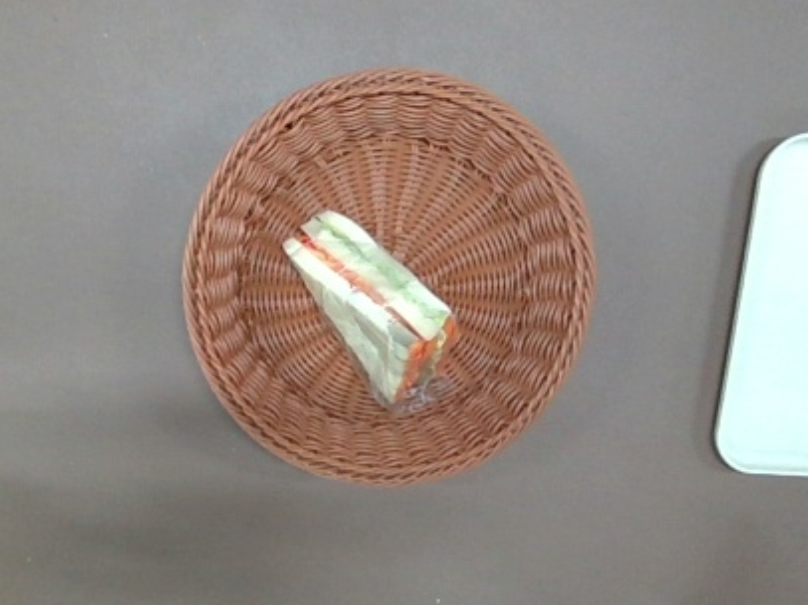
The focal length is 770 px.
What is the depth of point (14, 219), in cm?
59.2
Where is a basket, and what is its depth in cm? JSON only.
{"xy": [514, 166], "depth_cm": 55.1}
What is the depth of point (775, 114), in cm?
57.4
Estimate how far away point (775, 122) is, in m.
0.575
